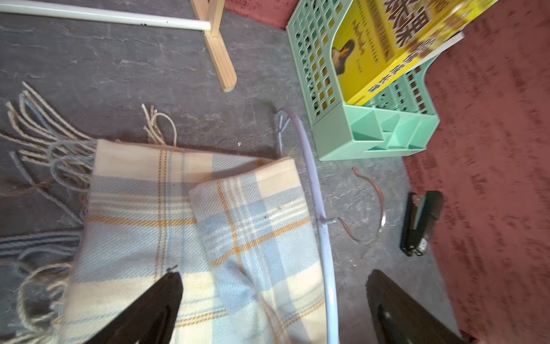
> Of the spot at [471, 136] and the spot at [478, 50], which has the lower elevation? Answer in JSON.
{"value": "spot at [471, 136]"}
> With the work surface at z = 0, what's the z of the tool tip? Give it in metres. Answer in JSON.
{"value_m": 0.189}
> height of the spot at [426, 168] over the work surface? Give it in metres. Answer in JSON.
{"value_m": 0.019}
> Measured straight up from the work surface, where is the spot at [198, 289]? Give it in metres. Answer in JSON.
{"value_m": 0.019}
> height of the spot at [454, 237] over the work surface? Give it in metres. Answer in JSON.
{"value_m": 0.026}
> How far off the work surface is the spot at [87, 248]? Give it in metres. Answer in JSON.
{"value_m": 0.027}
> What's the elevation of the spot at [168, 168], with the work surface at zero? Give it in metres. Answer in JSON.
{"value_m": 0.027}
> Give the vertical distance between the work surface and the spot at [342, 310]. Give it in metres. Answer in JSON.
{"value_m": 0.000}
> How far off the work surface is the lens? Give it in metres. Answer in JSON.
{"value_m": 0.285}
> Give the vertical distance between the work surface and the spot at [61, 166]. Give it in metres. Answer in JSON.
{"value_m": 0.000}
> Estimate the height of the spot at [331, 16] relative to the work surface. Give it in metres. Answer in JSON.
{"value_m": 0.117}
